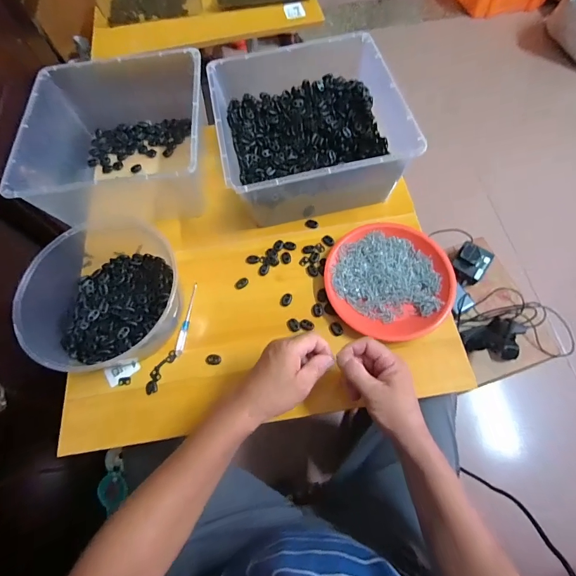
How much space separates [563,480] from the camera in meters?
1.055

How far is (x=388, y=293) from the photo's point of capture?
21.94 inches

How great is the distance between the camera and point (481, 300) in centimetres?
85.1

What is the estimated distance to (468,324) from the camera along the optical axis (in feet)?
2.629

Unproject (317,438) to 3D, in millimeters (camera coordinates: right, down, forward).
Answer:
(80, 387, 958)

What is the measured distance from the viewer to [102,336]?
541 millimetres

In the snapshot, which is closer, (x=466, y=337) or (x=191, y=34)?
(x=466, y=337)

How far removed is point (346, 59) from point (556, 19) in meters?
1.445

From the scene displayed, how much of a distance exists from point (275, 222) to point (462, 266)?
1.532 feet

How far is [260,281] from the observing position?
59.5 cm

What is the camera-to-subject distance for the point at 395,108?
1.806ft

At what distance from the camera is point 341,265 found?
57.2 centimetres

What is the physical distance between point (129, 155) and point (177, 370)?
17.91 inches

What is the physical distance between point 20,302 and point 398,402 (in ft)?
1.697

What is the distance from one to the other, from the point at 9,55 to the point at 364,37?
0.598 m

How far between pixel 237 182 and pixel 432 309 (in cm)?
37.2

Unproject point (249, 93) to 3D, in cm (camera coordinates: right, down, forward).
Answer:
(-7.1, -37.4, 65.7)

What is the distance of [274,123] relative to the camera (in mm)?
665

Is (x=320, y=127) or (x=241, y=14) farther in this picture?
(x=241, y=14)

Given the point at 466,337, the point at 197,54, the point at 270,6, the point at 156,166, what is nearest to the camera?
the point at 197,54

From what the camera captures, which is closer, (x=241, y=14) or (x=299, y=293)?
(x=299, y=293)

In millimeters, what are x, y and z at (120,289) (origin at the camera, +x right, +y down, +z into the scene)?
(-273, 1, 590)

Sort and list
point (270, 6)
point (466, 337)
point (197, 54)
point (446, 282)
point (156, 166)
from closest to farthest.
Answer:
point (446, 282) < point (197, 54) < point (156, 166) < point (466, 337) < point (270, 6)
